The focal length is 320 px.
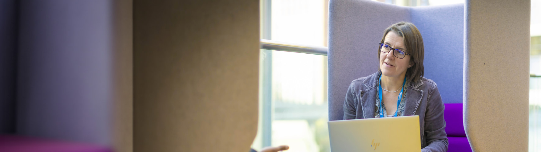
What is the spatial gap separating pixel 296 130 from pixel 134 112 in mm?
2396

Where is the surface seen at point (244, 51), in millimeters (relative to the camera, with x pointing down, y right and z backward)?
(-44, -46, -568)

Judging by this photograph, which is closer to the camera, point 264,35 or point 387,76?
point 387,76

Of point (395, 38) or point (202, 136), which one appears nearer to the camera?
point (202, 136)

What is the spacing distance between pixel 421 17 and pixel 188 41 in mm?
1583

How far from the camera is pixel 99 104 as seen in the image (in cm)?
44

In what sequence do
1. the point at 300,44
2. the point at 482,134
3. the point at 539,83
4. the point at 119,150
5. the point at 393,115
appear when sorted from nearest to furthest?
the point at 119,150 < the point at 482,134 < the point at 393,115 < the point at 300,44 < the point at 539,83

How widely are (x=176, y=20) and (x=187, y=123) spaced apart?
6.8 inches

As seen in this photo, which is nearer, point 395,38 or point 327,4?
point 395,38

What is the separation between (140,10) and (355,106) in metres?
1.12

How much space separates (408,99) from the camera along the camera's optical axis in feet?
4.37

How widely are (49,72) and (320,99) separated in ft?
8.68

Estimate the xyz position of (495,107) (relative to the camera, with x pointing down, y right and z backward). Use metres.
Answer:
(0.12, 0.82, -1.18)

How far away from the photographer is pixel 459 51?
165 centimetres

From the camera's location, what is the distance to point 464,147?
1428 mm

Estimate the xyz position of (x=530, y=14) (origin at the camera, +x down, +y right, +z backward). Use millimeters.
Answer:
(-250, 1068, -1320)

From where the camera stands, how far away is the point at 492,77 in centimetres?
117

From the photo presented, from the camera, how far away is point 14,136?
478mm

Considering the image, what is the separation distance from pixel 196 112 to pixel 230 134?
0.23 feet

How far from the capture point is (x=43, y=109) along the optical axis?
484 millimetres

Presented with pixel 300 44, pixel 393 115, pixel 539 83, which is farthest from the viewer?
pixel 539 83

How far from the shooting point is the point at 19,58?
0.51 m

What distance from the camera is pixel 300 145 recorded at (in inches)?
114
